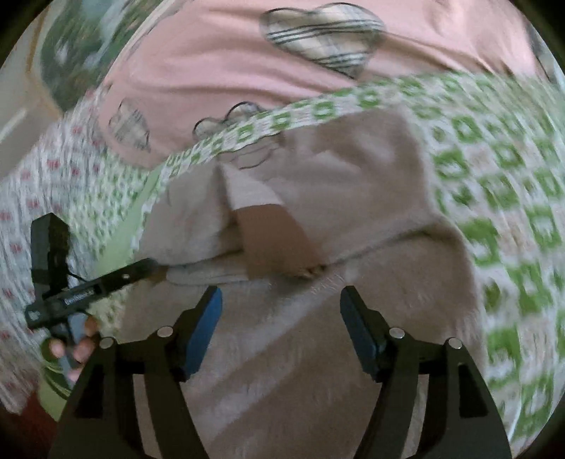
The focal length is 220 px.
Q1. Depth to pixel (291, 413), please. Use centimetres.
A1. approx. 12.4 cm

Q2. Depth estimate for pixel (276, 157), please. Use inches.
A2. approx. 12.3 in

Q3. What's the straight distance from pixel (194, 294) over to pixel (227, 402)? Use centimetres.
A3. approx. 14.4 cm

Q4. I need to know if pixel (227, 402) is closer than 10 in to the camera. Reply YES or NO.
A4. YES

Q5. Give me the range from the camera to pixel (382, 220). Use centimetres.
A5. approx. 18.3 cm

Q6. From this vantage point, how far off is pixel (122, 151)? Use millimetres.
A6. approx. 587 mm

